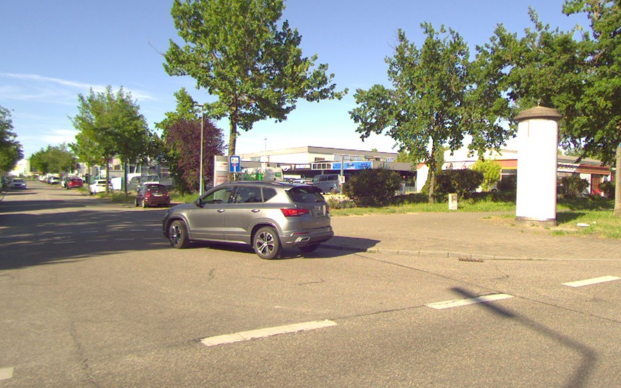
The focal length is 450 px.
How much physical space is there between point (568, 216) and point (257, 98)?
1418 cm

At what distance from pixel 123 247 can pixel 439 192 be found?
782 inches

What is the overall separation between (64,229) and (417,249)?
1067 centimetres

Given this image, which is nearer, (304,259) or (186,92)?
(304,259)

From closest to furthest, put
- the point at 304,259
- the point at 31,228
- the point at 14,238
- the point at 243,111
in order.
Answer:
the point at 304,259, the point at 14,238, the point at 31,228, the point at 243,111

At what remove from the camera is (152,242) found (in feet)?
37.7

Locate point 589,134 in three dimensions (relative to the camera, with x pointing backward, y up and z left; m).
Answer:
(-20.88, 2.72, -13.30)

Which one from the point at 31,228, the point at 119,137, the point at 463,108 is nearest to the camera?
the point at 31,228

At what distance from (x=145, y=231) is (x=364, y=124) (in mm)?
14935

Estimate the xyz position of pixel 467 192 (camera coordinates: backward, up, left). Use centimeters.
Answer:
(-2877, 9, -1014)

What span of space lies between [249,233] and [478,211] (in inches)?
558

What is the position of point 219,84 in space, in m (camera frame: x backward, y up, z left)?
(-20.90, 4.83, 4.13)

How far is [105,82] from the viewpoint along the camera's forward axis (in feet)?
151

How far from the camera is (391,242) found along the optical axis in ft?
38.4

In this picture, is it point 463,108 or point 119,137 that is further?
point 119,137

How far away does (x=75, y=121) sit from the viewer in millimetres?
44212

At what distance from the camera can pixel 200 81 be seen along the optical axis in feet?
56.9

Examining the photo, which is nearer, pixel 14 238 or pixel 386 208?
pixel 14 238

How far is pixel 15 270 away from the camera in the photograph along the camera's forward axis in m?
7.91

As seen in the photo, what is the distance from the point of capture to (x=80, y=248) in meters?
10.3

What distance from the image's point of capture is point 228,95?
20.1 metres

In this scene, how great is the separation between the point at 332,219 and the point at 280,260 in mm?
1383

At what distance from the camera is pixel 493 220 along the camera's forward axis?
1647cm
